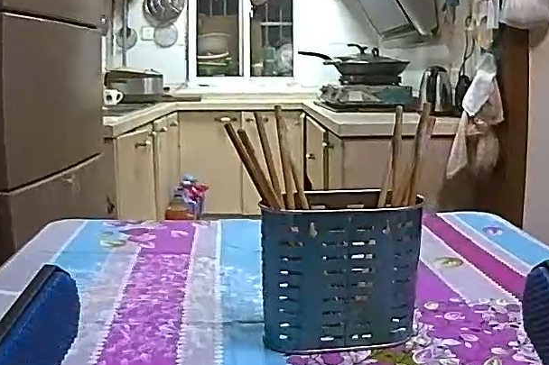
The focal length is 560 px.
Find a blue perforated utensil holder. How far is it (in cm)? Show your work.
Position in the image: (342, 265)
Edges: (263, 273), (416, 269)
Span in the image = √((416 - 263)² + (273 - 269)²) = 153 px
Physical span ≈ 13.8 cm
Distance = focal length × physical span / span in the image = 560 × 13.8 / 153 = 50.5 cm
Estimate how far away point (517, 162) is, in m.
1.712
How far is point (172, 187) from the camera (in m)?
2.955
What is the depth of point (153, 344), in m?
0.479
